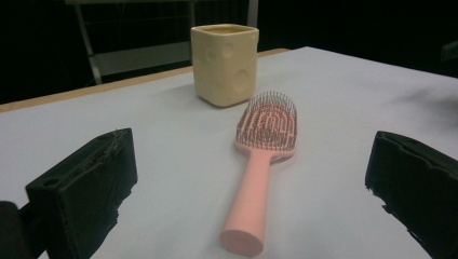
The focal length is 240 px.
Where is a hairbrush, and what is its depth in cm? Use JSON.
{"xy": [266, 134], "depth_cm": 27.6}
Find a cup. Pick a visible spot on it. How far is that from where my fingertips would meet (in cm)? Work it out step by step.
Where the fingertips would meet: at (249, 145), depth ≈ 11.4 cm
Cup: at (223, 42), depth ≈ 31.0 cm
Forward = object depth - fingertip depth = 31.0 - 11.4 = 19.6 cm
Right of the fingertips ≈ -1.8 cm
Down from the fingertips ≈ -12.3 cm
Total distance = √(forward² + right² + down²) = √(19.6² + (-1.8)² + (-12.3)²) = 23.2 cm
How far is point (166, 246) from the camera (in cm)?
17.3
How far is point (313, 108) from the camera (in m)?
0.374
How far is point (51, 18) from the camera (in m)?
1.321
